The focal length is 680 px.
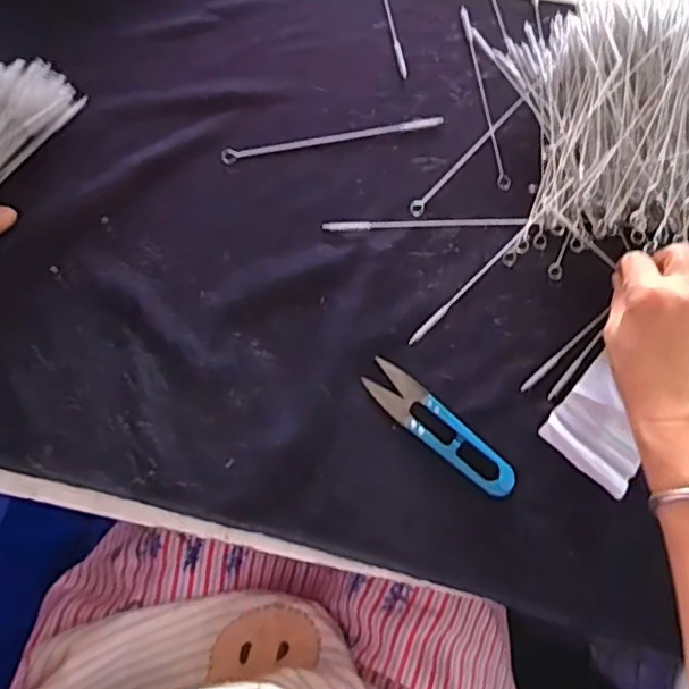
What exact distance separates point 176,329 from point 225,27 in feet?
0.81

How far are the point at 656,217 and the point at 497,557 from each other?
0.25 m

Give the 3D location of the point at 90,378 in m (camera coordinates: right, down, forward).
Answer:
(-0.163, 0.017, 0.482)

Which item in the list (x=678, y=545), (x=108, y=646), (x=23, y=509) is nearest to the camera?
(x=678, y=545)

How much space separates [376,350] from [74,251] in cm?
22.2

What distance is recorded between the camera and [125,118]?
0.51 metres

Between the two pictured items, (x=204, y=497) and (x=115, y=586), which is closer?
(x=204, y=497)

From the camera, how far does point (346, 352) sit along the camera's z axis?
1.550 feet

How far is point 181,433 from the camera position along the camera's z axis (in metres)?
0.47

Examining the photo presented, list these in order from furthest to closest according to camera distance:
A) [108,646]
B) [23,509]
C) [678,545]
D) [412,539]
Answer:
1. [23,509]
2. [108,646]
3. [412,539]
4. [678,545]

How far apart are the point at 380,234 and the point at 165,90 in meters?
0.20

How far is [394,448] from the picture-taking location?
0.46m

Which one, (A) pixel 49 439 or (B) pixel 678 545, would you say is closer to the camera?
(B) pixel 678 545

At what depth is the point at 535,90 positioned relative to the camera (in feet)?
1.61

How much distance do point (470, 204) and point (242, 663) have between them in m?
0.35

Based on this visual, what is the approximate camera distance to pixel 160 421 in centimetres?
47.6

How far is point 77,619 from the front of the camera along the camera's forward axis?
20.62 inches

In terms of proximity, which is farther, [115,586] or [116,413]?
[115,586]

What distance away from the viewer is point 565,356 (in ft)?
1.53

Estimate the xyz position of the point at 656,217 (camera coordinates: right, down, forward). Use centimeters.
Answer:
(21.6, -8.7, 43.5)

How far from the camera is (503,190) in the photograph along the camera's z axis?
1.617 ft

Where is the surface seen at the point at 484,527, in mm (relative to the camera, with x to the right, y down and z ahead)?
(91, 111, 447)

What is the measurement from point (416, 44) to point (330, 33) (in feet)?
0.23
